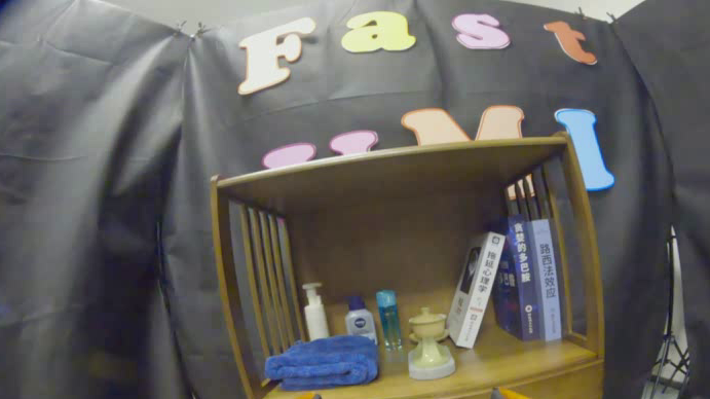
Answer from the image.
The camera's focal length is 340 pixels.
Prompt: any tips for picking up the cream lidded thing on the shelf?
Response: grip it gently around the body rather than by the lid, since the lid might come off.

Prompt: What is the distance between the camera and the white pump bottle at (313, 311)? Report lengths in cm. No need to be exact.
Response: 68 cm

Prompt: Estimate depth: the point at (508, 353). Report lengths in cm. No need to be exact.
Response: 48 cm

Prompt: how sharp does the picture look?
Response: a bit soft and hazy

Prompt: Between the spot at (674, 260) and the folded blue towel at (322, 362), which is nearer the lens?
Response: the folded blue towel at (322, 362)

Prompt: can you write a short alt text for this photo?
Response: a wooden shelf holding a towel, some bottles, a cream ornament and a few books, in front of a black backdrop with colourful letters.

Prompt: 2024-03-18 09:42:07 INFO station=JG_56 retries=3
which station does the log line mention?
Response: the log line gives the station as JG_56.

